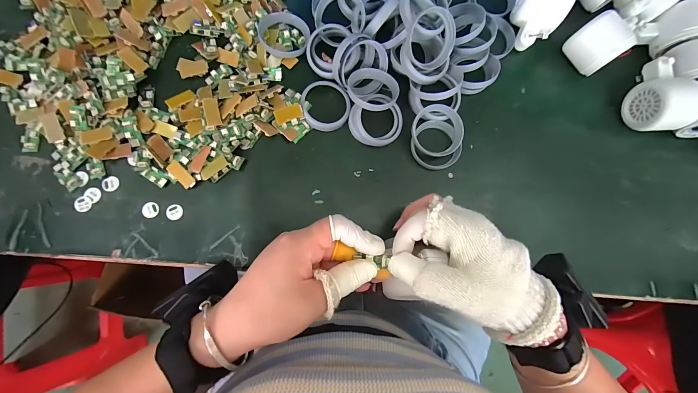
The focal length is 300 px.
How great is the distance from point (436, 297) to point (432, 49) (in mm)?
292

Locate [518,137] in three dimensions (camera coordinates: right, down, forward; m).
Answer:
(0.213, -0.074, 0.371)

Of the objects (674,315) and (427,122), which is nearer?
(427,122)

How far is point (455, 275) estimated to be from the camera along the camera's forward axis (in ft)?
0.72

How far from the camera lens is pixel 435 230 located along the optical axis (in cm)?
23.2

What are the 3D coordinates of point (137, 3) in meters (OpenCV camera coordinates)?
(-0.248, -0.226, 0.347)

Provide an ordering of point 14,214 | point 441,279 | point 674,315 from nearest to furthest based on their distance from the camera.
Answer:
point 441,279, point 14,214, point 674,315

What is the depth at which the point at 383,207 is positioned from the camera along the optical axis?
1.106ft

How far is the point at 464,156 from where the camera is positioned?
35.9 centimetres

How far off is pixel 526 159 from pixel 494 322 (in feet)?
0.76

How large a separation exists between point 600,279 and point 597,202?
9.5 centimetres

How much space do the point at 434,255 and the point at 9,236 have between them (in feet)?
1.40

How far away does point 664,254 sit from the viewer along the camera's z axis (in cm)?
35.4

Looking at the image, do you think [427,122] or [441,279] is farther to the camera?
[427,122]

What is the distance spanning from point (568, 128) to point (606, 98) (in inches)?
3.07

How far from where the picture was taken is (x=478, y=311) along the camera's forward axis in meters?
0.22

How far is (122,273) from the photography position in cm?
81.5

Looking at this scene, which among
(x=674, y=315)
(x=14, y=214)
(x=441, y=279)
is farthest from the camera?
(x=674, y=315)

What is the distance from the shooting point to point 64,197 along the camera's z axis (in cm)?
32.0

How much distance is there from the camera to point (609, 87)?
397mm

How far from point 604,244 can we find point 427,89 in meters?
0.28

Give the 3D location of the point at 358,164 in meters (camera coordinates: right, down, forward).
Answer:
(0.011, -0.038, 0.347)

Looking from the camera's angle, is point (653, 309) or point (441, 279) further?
point (653, 309)
